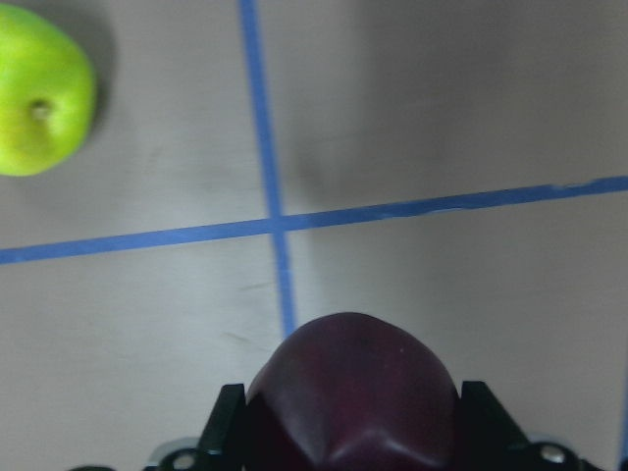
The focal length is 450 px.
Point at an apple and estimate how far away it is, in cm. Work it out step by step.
Location: (46, 73)
Opposite edges: (48, 22), (48, 169)
Size in pixels = 169 - 22 = 147 px
Real size ≈ 7.4 cm
Depth = focal length × real size / size in pixels = 450 × 7.4 / 147 = 22.7 cm
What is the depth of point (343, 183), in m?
0.28
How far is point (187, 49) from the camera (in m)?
0.26
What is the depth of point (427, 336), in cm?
31.5
